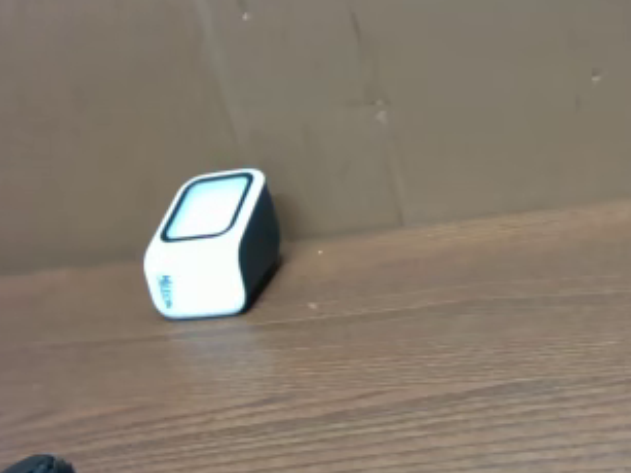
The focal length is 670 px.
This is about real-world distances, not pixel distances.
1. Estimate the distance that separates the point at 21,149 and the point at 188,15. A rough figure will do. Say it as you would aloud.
two hundred sixty-one millimetres
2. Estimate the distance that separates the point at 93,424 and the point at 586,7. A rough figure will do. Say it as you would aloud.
four hundred ninety-two millimetres
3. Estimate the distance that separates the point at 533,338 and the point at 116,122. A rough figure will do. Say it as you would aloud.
four hundred eighty-four millimetres
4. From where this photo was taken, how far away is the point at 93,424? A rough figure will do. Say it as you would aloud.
four hundred eighty-seven millimetres
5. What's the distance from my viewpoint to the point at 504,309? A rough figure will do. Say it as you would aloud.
four hundred sixty-nine millimetres
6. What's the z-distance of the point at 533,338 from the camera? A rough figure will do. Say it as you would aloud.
four hundred twenty-seven millimetres
